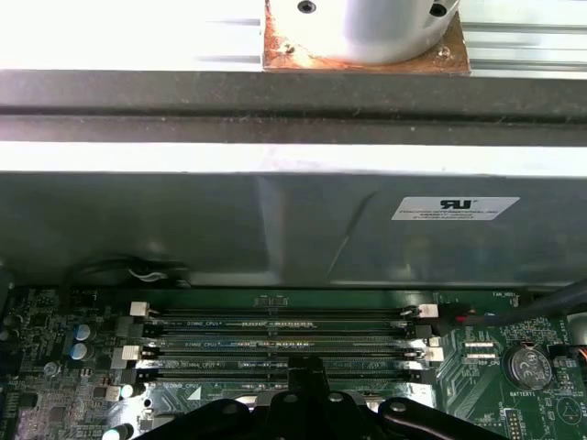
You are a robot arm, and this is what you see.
closest between the point at (291,347) and the point at (549,228):
the point at (549,228)
farther one between the point at (358,389) and the point at (415,250):
the point at (358,389)
the point at (291,347) → the point at (481,287) length:
10.5 cm
